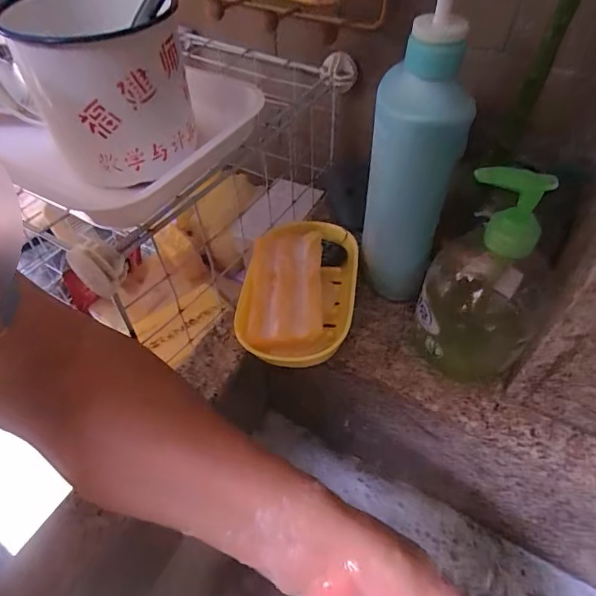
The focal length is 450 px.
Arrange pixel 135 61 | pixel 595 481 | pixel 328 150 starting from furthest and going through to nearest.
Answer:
pixel 328 150, pixel 595 481, pixel 135 61

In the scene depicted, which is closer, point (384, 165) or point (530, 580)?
point (384, 165)

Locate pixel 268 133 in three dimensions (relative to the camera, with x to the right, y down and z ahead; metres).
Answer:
(-0.034, -0.189, 0.511)

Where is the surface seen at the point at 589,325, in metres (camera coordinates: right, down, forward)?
(0.172, 0.016, 0.264)

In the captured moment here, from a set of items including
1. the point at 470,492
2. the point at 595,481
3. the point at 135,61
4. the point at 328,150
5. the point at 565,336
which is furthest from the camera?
the point at 328,150

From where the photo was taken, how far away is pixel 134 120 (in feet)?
0.91

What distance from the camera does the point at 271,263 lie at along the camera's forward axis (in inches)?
15.07

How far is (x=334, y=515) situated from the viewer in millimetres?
273

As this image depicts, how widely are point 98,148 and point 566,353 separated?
32.8cm

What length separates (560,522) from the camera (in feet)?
1.31

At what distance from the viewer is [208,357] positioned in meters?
0.37

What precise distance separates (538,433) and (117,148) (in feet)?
1.16

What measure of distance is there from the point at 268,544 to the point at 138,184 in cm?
24.7

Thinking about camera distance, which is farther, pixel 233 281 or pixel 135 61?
pixel 233 281

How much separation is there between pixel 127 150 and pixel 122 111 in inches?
0.94

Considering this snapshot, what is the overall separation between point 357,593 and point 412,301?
0.751 ft

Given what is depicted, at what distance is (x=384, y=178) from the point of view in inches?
13.64

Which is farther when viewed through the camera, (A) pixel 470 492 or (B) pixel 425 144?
(A) pixel 470 492

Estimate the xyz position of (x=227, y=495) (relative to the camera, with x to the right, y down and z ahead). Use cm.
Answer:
(-4.2, 11.8, 26.8)

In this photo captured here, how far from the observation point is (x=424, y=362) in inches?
14.47

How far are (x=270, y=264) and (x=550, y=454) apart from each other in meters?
0.26

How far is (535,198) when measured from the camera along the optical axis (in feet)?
0.87

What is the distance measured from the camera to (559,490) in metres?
0.36
